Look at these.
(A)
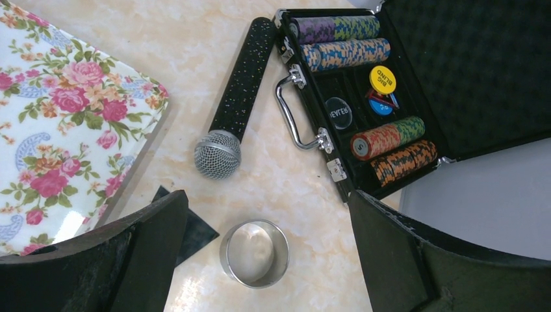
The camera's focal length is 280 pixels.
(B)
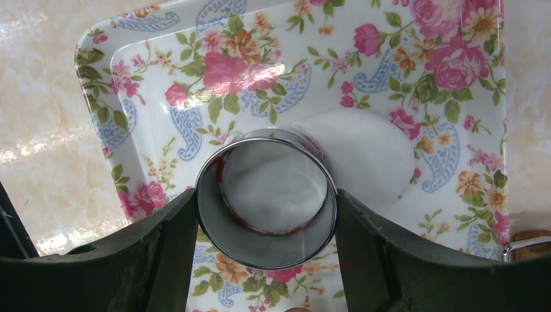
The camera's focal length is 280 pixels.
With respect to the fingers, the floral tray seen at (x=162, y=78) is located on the left.
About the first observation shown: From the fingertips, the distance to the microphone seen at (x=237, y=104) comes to 20 cm.
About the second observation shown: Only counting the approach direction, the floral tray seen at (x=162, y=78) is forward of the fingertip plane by 6 cm.
